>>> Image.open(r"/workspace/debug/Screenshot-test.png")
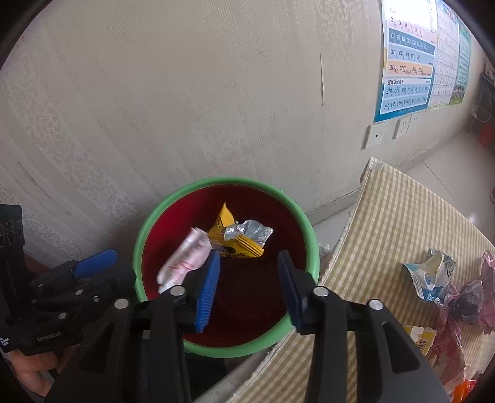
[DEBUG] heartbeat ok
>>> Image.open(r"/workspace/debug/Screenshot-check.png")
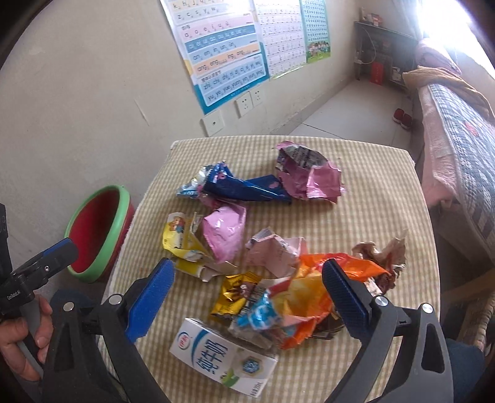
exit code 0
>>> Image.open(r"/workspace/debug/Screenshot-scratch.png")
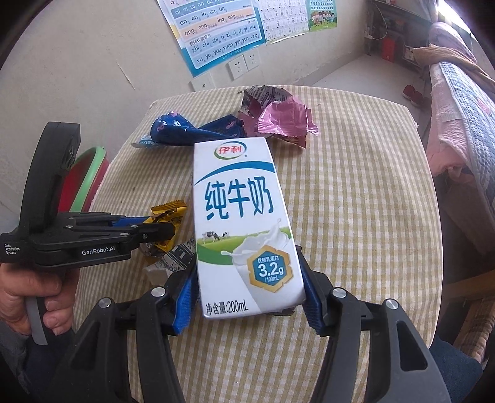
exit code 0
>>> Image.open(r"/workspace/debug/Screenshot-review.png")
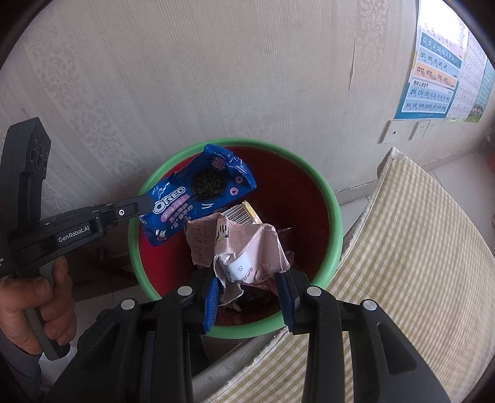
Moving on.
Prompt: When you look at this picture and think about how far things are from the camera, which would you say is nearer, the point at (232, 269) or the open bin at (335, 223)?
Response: point at (232, 269)

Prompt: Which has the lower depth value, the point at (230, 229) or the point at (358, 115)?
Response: point at (230, 229)

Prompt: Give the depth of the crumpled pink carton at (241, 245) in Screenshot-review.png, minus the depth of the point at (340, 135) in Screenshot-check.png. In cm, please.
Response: -92.5

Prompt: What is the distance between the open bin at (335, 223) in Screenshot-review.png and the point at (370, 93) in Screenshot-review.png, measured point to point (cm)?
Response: 35.1

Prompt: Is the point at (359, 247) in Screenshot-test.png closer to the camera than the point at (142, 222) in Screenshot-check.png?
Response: Yes

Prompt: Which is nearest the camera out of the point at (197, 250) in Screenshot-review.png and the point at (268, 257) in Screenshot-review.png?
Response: point at (268, 257) in Screenshot-review.png

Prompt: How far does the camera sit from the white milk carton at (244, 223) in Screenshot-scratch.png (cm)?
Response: 9.7

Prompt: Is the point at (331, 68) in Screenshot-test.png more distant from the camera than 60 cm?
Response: No

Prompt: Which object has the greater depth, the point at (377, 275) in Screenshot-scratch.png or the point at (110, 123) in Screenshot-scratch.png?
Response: point at (110, 123) in Screenshot-scratch.png

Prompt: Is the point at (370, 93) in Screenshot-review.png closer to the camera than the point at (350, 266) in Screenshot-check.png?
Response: No

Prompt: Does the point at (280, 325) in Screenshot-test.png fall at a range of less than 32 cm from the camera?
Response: Yes

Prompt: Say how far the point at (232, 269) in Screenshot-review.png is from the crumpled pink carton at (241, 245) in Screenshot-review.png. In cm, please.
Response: 1.4

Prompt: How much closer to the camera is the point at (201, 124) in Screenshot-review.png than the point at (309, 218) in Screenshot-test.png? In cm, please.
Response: 36.3

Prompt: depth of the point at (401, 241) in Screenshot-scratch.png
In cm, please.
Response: 14.2

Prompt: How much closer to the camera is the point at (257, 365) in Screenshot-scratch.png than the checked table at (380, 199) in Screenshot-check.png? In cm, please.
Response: 12.2

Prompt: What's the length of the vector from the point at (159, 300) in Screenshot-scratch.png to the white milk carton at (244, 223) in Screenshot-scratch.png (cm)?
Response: 5.6

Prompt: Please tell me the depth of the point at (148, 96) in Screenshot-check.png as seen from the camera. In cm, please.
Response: 43.9

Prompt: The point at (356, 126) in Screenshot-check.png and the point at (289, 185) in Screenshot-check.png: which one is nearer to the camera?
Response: point at (289, 185) in Screenshot-check.png

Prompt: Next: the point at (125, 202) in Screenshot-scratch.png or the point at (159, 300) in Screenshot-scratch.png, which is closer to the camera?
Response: point at (159, 300) in Screenshot-scratch.png

